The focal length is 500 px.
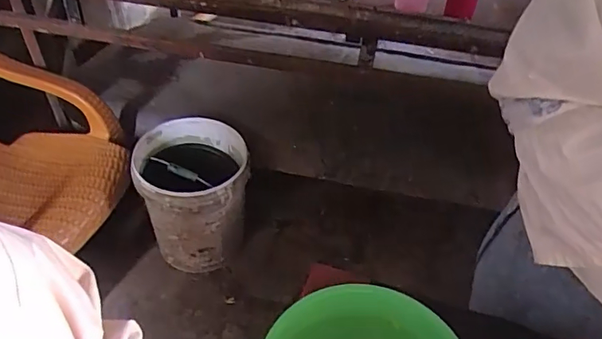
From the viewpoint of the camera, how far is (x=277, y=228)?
1701mm

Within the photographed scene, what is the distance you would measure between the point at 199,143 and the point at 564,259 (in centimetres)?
111.7

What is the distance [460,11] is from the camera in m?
1.122

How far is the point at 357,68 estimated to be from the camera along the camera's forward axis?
1.176m

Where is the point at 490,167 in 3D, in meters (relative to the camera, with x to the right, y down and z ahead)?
(0.500, -0.005, 1.305)

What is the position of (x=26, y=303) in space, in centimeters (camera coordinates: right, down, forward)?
(-14.7, 7.2, 26.6)

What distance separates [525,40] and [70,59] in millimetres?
1596

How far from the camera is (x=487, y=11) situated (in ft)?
4.103

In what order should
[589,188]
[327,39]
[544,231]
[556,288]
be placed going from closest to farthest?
[589,188] < [544,231] < [556,288] < [327,39]

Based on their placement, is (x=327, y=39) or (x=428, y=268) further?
(x=327, y=39)

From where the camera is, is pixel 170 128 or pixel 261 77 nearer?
pixel 170 128

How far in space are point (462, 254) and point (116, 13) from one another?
1.769 meters

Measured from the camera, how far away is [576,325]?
0.613 metres

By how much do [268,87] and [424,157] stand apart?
1.859 ft

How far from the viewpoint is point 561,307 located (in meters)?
0.615

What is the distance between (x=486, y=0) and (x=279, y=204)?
81.3 centimetres

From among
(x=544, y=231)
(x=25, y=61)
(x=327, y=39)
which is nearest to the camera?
(x=544, y=231)

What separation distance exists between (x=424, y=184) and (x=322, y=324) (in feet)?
2.888

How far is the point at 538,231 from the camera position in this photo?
0.541m

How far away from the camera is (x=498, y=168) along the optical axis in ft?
4.230

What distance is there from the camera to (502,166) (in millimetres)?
1288

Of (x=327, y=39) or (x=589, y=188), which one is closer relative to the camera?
(x=589, y=188)

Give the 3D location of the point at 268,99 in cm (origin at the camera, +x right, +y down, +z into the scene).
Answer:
(-11.1, -23.9, 170.1)
